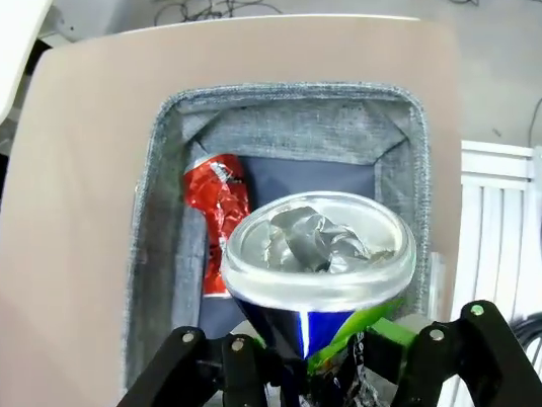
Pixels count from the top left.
distance the spot at <163, 359> and the crushed red can at <216, 191>
About 21.4cm.
Answer this for the image: the dark blue can at <313, 252> closer to the camera than the crushed red can at <216, 191>? (Y/N)
Y.
Find the distance between the spot at <408, 46> and the camera.
About 33.4cm.
So how far is the dark blue can at <313, 252> from the spot at <170, 70>?
About 36.1cm.
in the picture how much farther away the spot at <109, 14> is than the spot at <163, 359>
About 142.9cm.
Could you estimate how far the spot at <333, 319> is from the camera?
About 9.6cm.
I want to know how far the spot at <510, 214> is from the camera.
About 41.1cm.
Tell me the distance between the camera and the spot at <170, 70>.
About 40.2cm.
